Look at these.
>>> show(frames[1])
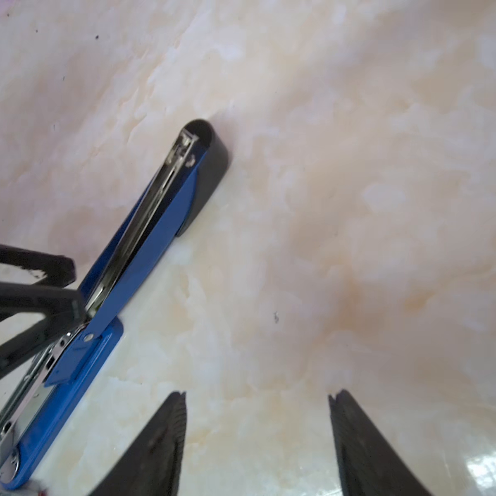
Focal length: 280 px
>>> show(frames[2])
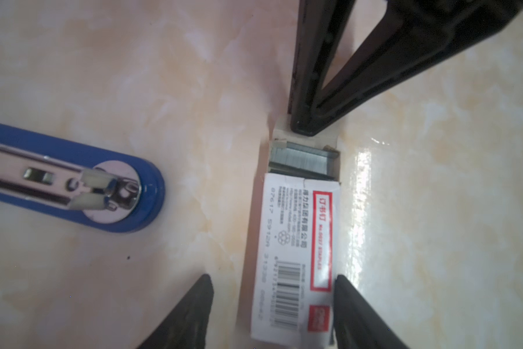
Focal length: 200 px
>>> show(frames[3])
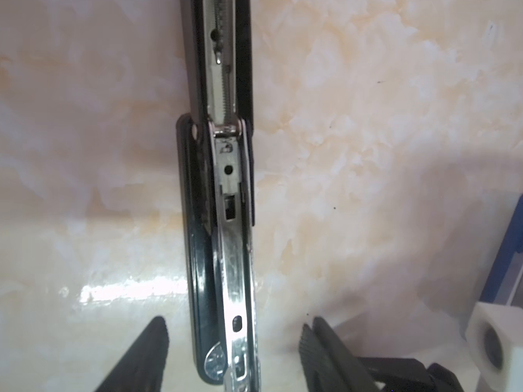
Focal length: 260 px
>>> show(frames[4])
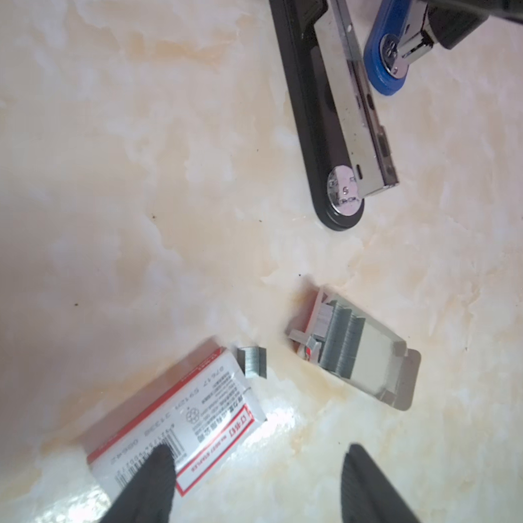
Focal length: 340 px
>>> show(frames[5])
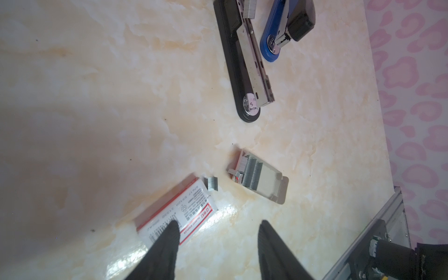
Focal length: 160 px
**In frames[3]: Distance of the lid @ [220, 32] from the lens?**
approximately 9.7cm

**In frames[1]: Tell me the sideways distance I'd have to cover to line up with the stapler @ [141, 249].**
left: 6.7cm

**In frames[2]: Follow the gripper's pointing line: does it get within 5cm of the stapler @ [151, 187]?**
no

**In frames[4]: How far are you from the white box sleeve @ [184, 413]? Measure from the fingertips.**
approximately 5.7cm

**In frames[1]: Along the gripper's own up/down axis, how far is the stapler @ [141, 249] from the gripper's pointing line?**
up: 1.2cm

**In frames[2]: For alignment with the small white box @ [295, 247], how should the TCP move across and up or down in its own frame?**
right: 1.2cm / up: 1.6cm

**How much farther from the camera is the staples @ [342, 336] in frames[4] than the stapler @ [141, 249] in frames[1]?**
3.0cm

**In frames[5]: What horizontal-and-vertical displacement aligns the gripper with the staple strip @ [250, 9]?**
right: 4.2cm / up: 13.4cm

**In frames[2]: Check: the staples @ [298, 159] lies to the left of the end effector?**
no

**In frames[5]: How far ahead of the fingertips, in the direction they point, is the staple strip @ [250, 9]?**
approximately 17.4cm

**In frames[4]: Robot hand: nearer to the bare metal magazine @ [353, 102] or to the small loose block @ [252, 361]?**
the small loose block

